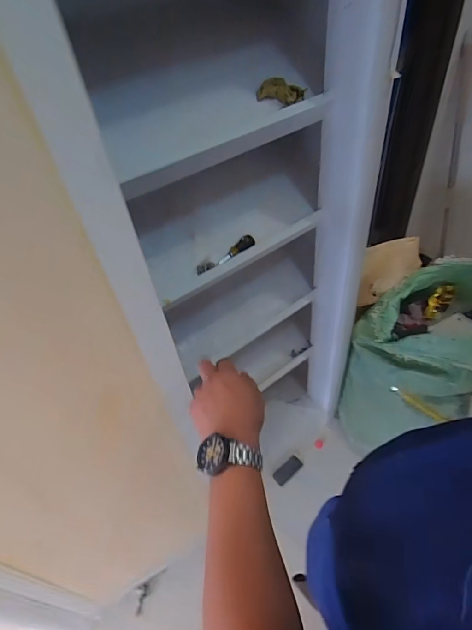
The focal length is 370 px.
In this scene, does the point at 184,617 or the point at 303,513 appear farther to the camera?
the point at 303,513

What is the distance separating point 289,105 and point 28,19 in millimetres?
473

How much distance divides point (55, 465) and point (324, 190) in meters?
0.731

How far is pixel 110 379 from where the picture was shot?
1.834 feet

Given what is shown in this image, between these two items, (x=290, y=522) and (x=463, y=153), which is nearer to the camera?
(x=290, y=522)

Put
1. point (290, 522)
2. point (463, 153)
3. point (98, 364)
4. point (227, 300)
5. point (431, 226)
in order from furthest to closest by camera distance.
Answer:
point (431, 226) → point (463, 153) → point (290, 522) → point (227, 300) → point (98, 364)

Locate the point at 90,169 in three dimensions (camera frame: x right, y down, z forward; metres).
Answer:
(-0.142, -0.142, 0.340)

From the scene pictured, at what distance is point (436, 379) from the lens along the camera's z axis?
1077mm

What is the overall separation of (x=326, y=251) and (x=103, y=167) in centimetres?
72.3

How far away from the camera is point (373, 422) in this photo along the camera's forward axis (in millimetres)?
1266

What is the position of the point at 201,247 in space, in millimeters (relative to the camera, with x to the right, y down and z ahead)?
(-76, -151, 793)

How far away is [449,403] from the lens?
110.9 centimetres

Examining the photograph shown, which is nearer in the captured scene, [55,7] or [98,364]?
[55,7]

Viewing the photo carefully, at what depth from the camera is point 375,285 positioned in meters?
1.268

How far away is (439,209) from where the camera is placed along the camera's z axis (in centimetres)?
166.1

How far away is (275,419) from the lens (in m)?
1.431

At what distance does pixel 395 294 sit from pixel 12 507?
1024 mm

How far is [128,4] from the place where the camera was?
1.499 feet

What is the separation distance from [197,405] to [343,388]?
1075 millimetres

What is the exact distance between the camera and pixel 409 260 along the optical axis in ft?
3.965

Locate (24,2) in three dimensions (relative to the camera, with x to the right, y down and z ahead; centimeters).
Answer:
(-15.4, -22.7, 24.3)

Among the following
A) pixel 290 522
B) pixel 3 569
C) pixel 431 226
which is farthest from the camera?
pixel 431 226

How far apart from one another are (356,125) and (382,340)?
23.99 inches
